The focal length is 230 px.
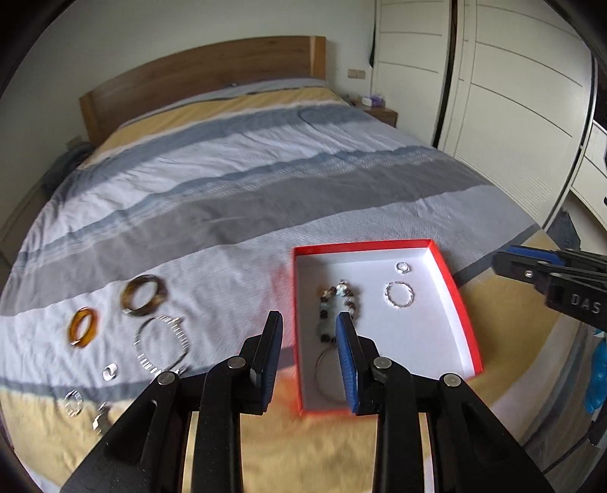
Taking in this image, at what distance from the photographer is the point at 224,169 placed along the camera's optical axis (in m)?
0.538

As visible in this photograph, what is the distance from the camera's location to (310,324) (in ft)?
0.888

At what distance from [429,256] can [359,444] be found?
27.0 cm

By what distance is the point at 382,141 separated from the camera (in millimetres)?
690

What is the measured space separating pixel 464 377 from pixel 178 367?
1.128ft

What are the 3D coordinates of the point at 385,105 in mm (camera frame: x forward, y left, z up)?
(1578, -639, 1279)

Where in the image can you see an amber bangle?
(84, 327)

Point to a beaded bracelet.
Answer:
(338, 303)

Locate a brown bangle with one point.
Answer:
(143, 295)

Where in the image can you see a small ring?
(402, 267)

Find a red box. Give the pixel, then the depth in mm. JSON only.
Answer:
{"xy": [461, 303], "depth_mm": 241}

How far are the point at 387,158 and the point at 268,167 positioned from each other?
322 millimetres

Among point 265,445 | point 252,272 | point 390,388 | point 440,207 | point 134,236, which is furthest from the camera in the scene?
point 440,207

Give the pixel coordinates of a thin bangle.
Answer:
(326, 374)

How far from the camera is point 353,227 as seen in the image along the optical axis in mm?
372

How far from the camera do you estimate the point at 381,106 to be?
5.111ft

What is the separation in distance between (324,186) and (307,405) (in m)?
0.400

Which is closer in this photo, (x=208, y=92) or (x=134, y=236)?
(x=134, y=236)

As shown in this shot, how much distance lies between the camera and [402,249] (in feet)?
1.051

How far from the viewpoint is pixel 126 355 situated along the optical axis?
8.70 inches

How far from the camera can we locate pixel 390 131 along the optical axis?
781mm

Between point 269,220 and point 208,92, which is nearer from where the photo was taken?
point 269,220

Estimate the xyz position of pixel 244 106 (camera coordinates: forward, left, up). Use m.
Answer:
(1.029, 0.346, 0.817)
